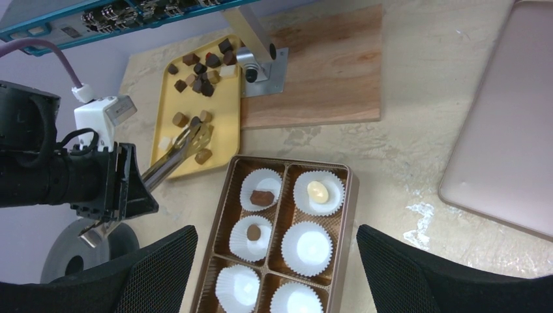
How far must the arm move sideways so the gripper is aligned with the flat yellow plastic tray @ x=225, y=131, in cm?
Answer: The TCP must translate sideways to align with the flat yellow plastic tray @ x=225, y=131, by 10.0 cm to the left.
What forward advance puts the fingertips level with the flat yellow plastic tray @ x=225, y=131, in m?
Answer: The remaining forward travel before the fingers are even with the flat yellow plastic tray @ x=225, y=131 is 0.356 m.
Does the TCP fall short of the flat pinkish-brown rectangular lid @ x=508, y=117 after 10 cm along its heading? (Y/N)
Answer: Y.
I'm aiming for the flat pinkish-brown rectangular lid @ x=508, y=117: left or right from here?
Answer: The side of the gripper that the flat pinkish-brown rectangular lid @ x=508, y=117 is on is the right.
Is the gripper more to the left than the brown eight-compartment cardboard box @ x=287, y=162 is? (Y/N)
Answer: Y.
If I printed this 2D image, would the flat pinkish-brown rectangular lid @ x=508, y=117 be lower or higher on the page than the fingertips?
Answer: The flat pinkish-brown rectangular lid @ x=508, y=117 is higher in the 2D image.
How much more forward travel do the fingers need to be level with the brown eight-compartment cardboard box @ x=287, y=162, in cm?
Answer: Ignoring sideways offset, the brown eight-compartment cardboard box @ x=287, y=162 is ahead of the fingertips along the gripper's axis by 23.0 cm.
